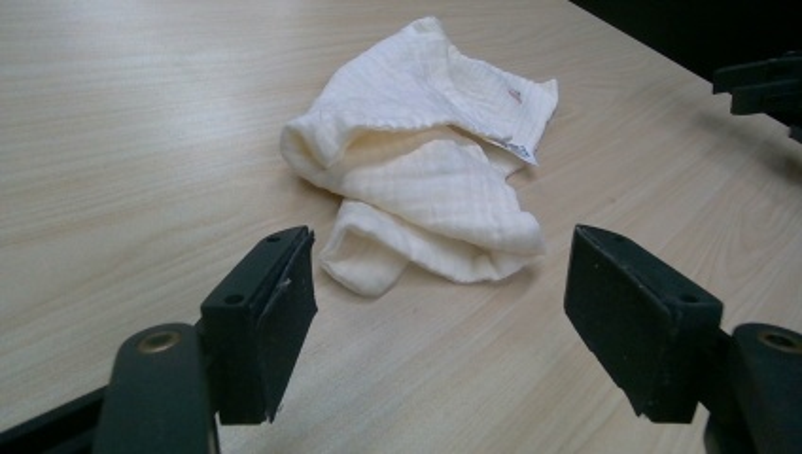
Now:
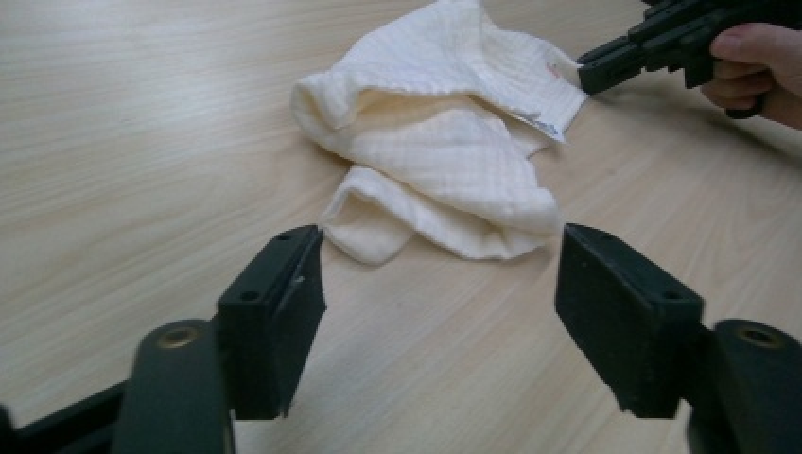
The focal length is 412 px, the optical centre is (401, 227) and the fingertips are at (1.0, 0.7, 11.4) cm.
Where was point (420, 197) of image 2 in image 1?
[412, 227]
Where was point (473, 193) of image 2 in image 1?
[462, 221]
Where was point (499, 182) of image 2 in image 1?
[484, 208]
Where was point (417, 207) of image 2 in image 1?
[410, 237]
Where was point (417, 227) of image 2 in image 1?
[412, 257]
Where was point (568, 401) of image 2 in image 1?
[568, 404]
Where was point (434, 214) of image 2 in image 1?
[426, 243]
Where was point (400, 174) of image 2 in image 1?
[391, 207]
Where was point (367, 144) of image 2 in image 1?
[358, 180]
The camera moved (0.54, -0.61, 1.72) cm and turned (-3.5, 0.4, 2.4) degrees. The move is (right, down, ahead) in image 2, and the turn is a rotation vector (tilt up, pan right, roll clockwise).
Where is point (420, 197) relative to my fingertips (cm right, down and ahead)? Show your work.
In image 1: (412, 227)
Lens distortion: too large to triangulate
Depth by eye ≈ 17.8 cm
Right of the camera = (x − centre x) × depth ÷ focal length = (420 − 401) × 17.8 ÷ 412 = 0.8 cm
Down from the camera = (y − centre y) × depth ÷ focal length = (197 − 227) × 17.8 ÷ 412 = -1.3 cm
From the fingertips = (right, down, depth) − fingertips = (0.8, -1.3, 17.8) − (1.0, 0.7, 11.4) = (-0.2, -2.0, 6.4) cm
Is that point where the fingertips would close? no
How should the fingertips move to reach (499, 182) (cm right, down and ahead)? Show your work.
In image 1: (484, 208)
Lens distortion: too large to triangulate
Depth by eye ≈ 17.3 cm
Right of the camera = (x − centre x) × depth ÷ focal length = (499 − 401) × 17.3 ÷ 412 = 4.1 cm
Down from the camera = (y − centre y) × depth ÷ focal length = (182 − 227) × 17.3 ÷ 412 = -1.9 cm
From the fingertips = (right, down, depth) − fingertips = (4.1, -1.9, 17.3) − (1.0, 0.7, 11.4) = (3.1, -2.6, 5.9) cm
Is that point where the fingertips would close? no
